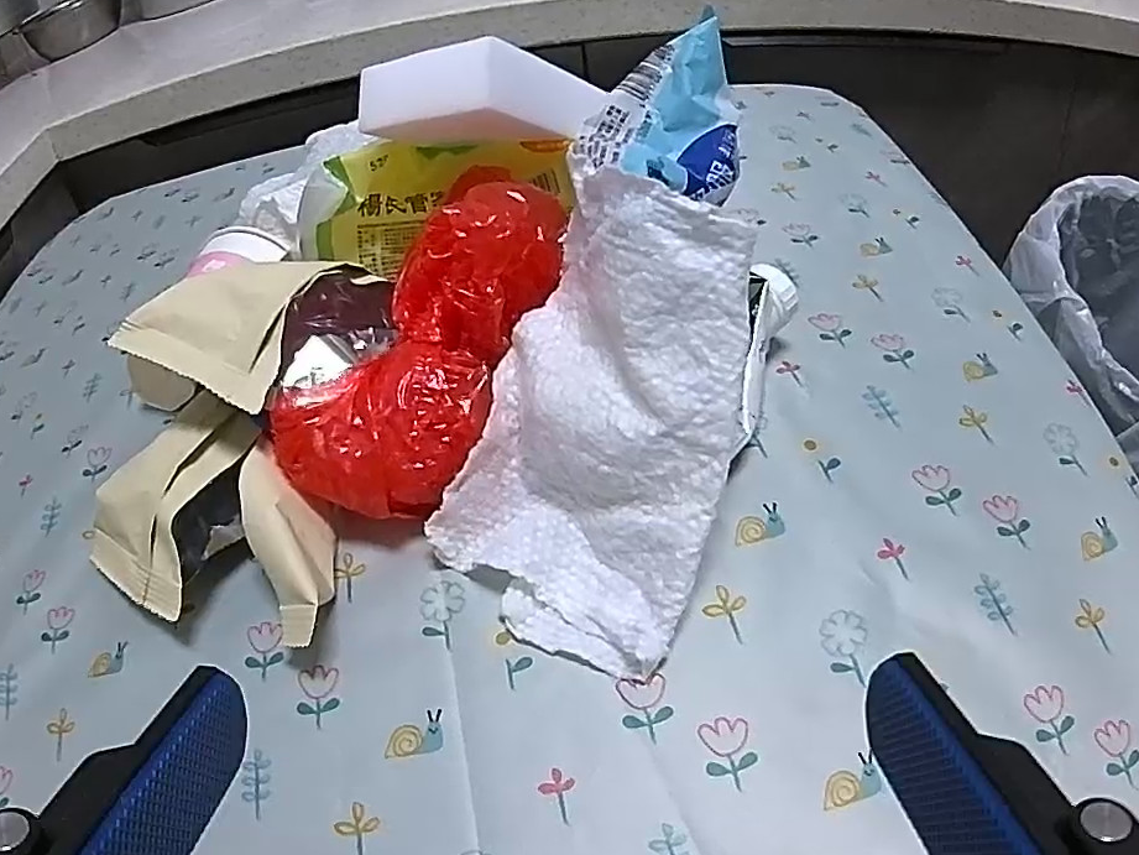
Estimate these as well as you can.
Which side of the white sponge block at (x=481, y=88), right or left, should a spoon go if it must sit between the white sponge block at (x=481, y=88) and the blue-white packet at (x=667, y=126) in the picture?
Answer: Right
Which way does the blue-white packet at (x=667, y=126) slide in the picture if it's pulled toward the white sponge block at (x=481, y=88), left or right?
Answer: Left
